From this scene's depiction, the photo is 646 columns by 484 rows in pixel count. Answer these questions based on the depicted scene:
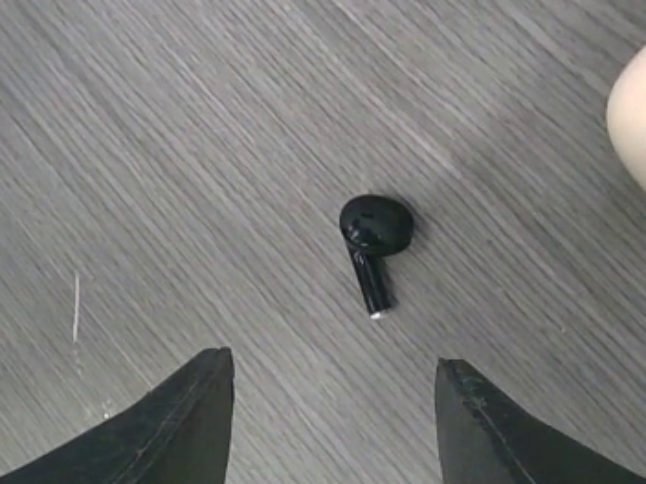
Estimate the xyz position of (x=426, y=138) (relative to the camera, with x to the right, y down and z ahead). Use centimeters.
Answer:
(2.5, -2.5, 17.7)

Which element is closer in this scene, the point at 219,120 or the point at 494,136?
the point at 494,136

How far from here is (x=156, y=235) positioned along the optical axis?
22.1 centimetres

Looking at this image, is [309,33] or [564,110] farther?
[309,33]

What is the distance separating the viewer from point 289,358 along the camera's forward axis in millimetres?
203

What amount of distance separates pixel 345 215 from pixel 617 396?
77mm

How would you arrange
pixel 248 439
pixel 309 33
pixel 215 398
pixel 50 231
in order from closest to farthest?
pixel 215 398 → pixel 309 33 → pixel 248 439 → pixel 50 231

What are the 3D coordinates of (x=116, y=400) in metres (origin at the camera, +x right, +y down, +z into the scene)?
(-0.069, 0.053, 0.238)

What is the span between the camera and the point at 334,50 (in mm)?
186

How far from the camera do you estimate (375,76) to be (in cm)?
18.1

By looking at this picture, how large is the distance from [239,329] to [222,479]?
79 millimetres

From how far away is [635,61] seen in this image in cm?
13.8

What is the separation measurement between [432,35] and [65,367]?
165 millimetres

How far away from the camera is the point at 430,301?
18.1cm

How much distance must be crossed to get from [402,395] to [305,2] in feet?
0.344

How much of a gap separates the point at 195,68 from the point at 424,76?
69 mm

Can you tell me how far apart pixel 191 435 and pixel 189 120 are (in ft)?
0.401

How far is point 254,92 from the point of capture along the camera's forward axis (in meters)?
0.199

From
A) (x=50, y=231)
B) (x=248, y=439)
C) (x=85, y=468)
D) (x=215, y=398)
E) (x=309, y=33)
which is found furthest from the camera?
(x=50, y=231)

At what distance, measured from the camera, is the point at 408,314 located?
0.184 meters

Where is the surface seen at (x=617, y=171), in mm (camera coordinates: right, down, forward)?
(65, -15, 157)

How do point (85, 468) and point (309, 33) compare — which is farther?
point (309, 33)

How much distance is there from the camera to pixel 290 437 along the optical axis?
0.206 meters
